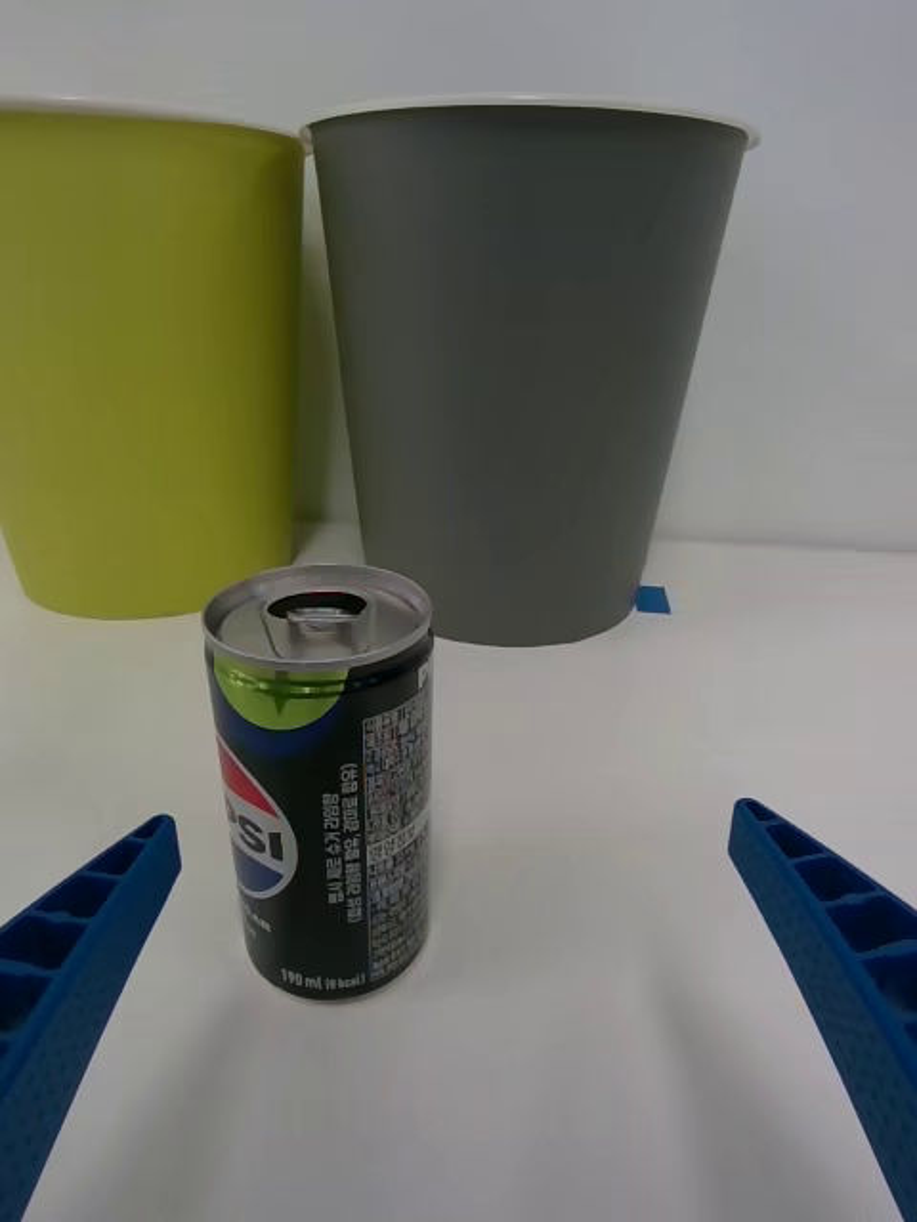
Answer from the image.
the can width estimate ... 0.049 m
the can real-world length ... 0.111 m
